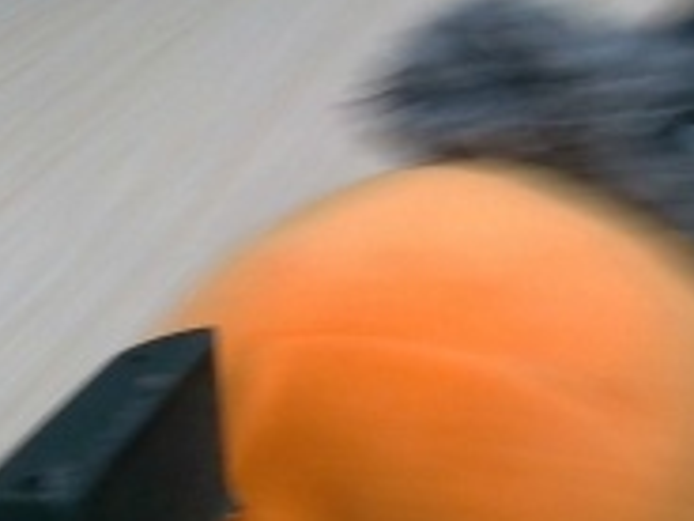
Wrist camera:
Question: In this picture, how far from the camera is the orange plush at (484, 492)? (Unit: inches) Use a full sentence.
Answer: The camera depth at the orange plush at (484, 492) is 3.4 inches.

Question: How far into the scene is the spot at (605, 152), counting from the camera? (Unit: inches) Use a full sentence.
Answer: The spot at (605, 152) sits 5.7 inches from the camera.

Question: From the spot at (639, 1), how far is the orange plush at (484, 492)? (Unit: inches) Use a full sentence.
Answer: The real-world distance between the spot at (639, 1) and the orange plush at (484, 492) is approximately 14.0 inches.

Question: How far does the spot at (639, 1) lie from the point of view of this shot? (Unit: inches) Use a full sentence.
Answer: The distance between the lens and the spot at (639, 1) is 15.1 inches.

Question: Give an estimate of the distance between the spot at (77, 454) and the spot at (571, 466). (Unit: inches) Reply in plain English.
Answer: Straight-line distance, the spot at (77, 454) to the spot at (571, 466): 2.0 inches.

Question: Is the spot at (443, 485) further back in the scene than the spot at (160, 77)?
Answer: no

